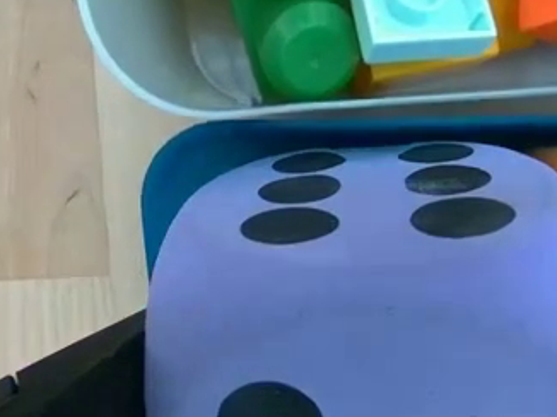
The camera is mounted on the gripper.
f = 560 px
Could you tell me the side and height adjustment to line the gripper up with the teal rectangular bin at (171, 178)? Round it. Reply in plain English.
5 centimetres to the left and 2 centimetres up, then it's aligned.
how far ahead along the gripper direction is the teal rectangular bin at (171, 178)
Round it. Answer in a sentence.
That'd be 4 centimetres.
